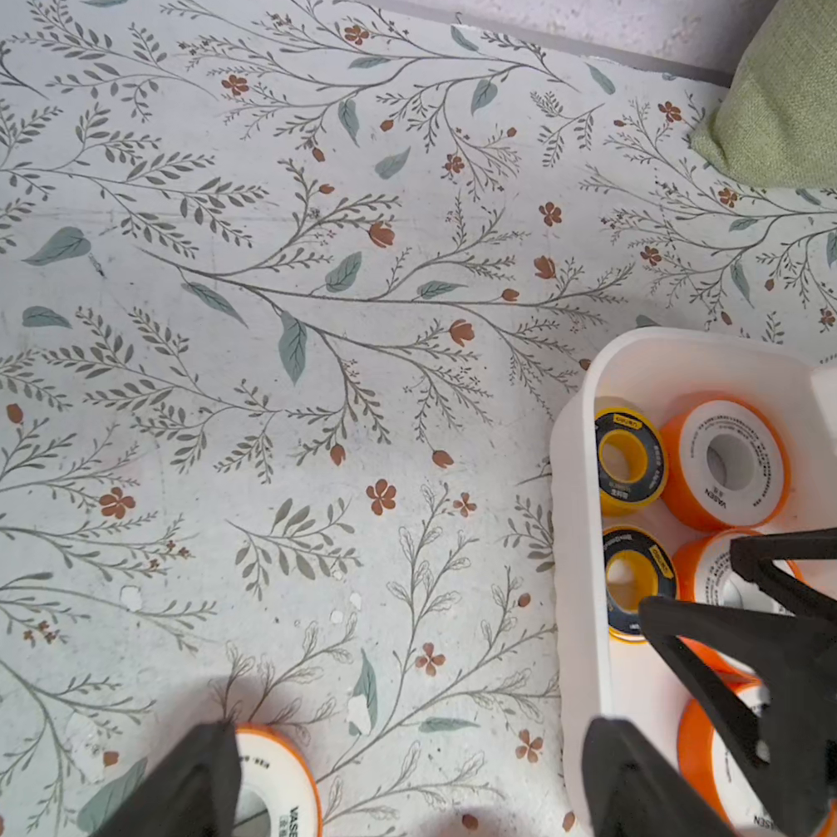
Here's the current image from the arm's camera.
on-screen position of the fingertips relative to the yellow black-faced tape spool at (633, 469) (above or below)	below
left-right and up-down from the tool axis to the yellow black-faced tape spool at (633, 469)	right: 0.114 m / down: 0.068 m
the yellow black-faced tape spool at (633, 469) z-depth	0.311 m
